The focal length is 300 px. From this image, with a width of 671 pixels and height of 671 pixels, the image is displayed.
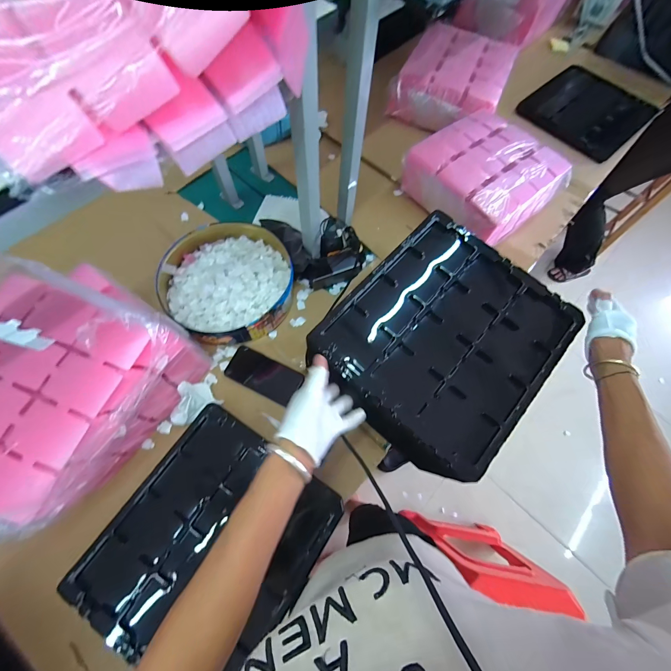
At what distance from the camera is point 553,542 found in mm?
1247

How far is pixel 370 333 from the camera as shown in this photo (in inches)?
20.58

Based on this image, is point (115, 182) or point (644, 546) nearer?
point (115, 182)

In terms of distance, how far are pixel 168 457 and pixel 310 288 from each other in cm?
47.3

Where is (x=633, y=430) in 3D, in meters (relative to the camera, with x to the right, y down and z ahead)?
(0.385, 0.123, 0.398)

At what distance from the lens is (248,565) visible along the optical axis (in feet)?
1.005

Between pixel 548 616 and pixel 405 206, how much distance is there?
0.852 meters

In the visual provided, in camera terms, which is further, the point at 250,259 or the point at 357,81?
the point at 250,259

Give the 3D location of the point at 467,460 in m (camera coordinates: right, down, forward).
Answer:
(0.197, 0.186, 0.454)

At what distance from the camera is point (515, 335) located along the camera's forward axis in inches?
20.80

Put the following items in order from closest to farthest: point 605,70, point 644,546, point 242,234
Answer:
1. point 644,546
2. point 242,234
3. point 605,70

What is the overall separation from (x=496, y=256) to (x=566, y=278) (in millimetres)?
1426

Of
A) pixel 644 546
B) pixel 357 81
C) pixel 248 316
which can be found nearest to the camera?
pixel 644 546

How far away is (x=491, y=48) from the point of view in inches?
36.87

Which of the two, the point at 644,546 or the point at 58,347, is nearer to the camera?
the point at 644,546

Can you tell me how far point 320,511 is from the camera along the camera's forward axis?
720mm

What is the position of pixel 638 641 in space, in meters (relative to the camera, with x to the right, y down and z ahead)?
(0.196, 0.198, 0.198)

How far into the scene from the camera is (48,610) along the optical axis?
20.16 inches

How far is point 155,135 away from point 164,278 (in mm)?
447

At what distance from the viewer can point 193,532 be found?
540 millimetres

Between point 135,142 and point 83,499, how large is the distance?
24.80 inches

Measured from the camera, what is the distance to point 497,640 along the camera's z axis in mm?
201

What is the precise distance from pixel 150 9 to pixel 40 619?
867mm
